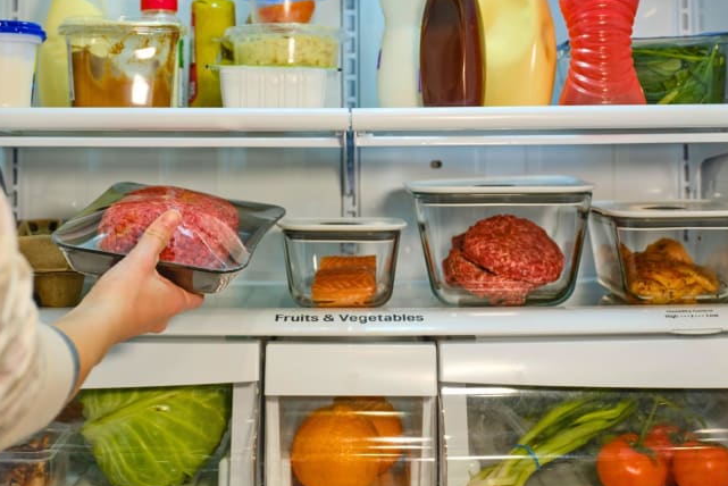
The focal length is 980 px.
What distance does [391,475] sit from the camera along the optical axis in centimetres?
135

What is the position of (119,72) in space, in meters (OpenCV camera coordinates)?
(-0.34, -0.24, 1.37)

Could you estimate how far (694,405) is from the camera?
4.47 ft

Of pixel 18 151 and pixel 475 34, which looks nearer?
pixel 475 34

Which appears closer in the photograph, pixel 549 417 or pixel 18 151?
pixel 549 417

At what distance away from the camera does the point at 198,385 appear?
4.39 ft

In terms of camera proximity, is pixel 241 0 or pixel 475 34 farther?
pixel 241 0

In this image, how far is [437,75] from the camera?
139cm

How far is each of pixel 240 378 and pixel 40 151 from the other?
24.8 inches

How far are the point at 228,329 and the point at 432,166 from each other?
531mm

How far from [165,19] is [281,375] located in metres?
0.55

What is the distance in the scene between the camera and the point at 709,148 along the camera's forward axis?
5.44ft

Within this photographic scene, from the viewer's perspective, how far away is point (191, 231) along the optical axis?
1219mm

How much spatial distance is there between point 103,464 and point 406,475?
419mm

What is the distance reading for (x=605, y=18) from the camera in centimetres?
143

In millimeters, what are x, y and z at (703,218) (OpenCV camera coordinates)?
(490, -35, 1417)

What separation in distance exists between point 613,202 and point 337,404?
533 mm

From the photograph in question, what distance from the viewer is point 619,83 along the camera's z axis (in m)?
1.43

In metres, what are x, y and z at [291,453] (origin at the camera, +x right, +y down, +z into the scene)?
(-0.10, 0.29, 1.34)

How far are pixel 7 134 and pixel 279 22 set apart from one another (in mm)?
446

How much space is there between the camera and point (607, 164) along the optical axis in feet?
5.58
